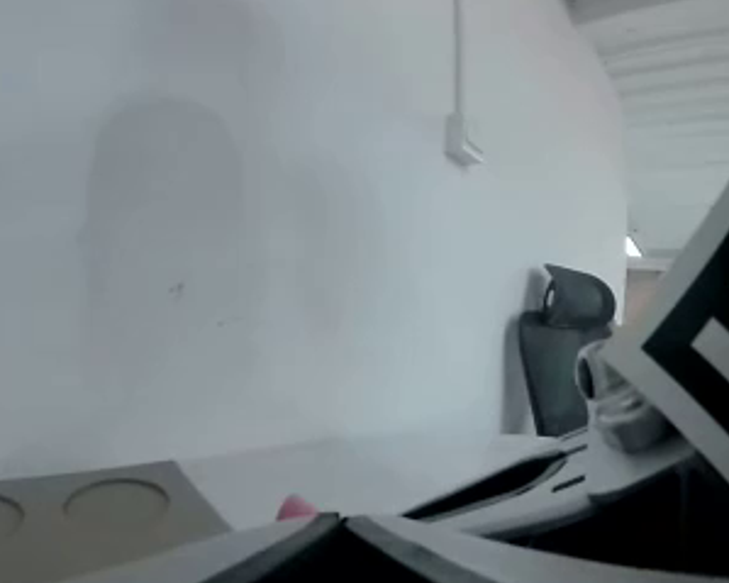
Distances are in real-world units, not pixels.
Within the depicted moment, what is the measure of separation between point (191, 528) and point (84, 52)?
19.28 inches

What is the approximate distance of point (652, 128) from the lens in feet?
8.746

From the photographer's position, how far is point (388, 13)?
25.24 inches

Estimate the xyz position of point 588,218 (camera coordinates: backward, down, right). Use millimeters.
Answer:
(-1514, -344, 992)

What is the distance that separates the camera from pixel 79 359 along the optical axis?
1.047ft

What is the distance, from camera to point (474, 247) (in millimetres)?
821

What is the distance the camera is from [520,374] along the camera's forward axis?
3.362 feet

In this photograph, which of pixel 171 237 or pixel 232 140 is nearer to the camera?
pixel 171 237

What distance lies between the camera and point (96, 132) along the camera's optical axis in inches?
13.11

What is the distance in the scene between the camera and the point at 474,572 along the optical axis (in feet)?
0.200

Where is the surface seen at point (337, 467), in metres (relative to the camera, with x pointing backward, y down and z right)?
(-0.449, 0.232, -0.034)

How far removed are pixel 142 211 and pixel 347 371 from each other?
36.9cm

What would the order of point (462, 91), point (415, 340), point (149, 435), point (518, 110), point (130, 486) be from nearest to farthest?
point (130, 486) < point (149, 435) < point (415, 340) < point (462, 91) < point (518, 110)

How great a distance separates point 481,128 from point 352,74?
403mm

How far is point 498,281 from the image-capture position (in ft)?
2.972

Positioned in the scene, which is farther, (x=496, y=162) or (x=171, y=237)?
(x=496, y=162)

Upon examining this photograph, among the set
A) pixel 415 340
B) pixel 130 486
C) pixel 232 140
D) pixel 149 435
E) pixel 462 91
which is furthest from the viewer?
pixel 462 91

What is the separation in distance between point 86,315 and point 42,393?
0.312 feet

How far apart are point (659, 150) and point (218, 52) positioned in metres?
4.065

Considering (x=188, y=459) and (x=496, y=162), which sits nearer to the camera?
(x=188, y=459)

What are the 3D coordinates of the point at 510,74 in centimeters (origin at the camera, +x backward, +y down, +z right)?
(-98.3, -64.0, 42.5)

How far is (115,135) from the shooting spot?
348 millimetres

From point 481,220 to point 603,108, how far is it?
1730 millimetres
